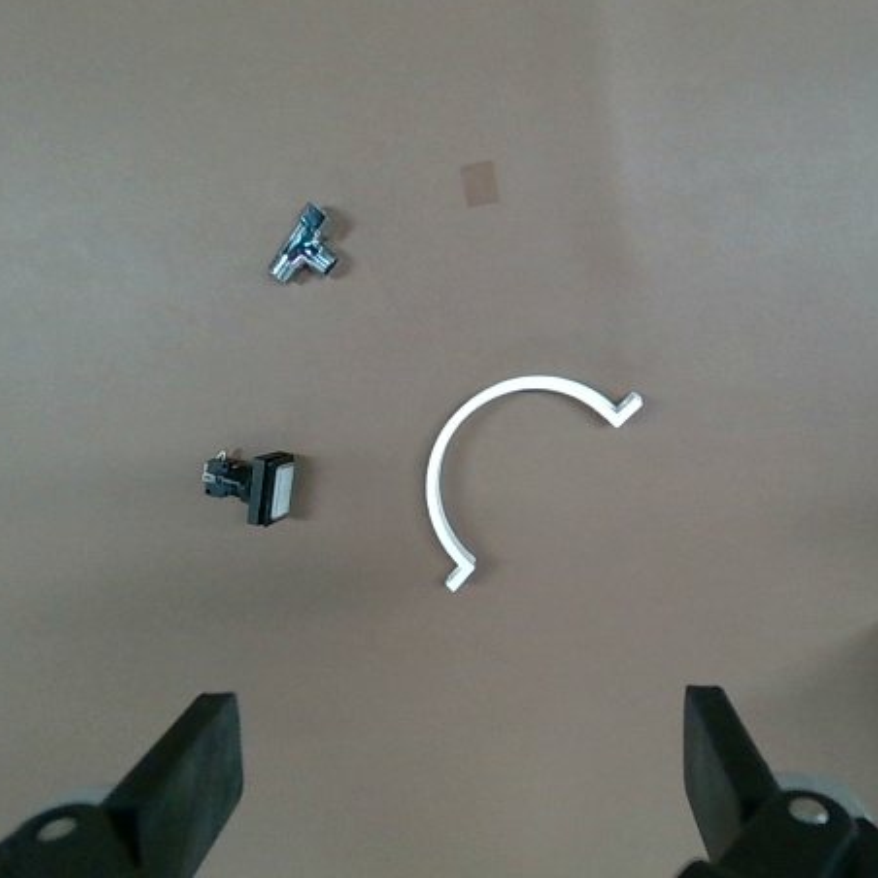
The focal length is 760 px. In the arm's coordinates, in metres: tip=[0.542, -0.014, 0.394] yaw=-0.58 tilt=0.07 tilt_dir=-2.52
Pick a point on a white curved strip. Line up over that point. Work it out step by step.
White curved strip: pixel (527, 383)
Going straight down, the gripper lands at: (512, 423)
Offset right in the picture ~ 0.013 m
Offset up in the picture ~ 0.030 m
Picture right, in the arm's axes = (cos(yaw), sin(yaw)) = (cos(-0.58), sin(-0.58)) = (0.836, -0.548)
Picture up, in the arm's axes = (-sin(yaw), cos(yaw)) = (0.548, 0.836)
Move = offset right * picture right + offset up * picture up = 0.013 * (0.836, -0.548) + 0.030 * (0.548, 0.836) = (0.027, 0.018) m
New position = tip + move = (0.542, -0.014) + (0.027, 0.018) = (0.569, 0.004) m
Length of the move = sqrt(0.027**2 + 0.018**2) = 0.032 m
Lined up already (within 0.02 m)? 0.032 >= 0.02, so no
